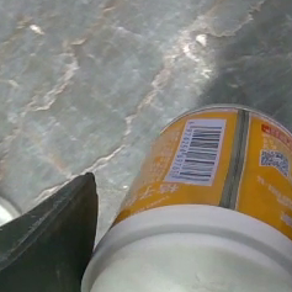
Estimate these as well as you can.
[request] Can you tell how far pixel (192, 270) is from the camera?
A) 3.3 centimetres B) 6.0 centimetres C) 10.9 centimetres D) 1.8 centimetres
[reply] C
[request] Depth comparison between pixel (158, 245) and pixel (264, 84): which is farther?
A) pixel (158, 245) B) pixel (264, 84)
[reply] B
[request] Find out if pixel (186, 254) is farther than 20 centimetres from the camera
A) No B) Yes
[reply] A
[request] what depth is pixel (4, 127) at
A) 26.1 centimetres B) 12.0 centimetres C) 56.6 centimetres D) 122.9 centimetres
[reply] A
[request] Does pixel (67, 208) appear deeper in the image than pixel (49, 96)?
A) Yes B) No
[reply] B
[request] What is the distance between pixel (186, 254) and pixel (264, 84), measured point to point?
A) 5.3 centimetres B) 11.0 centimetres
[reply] B
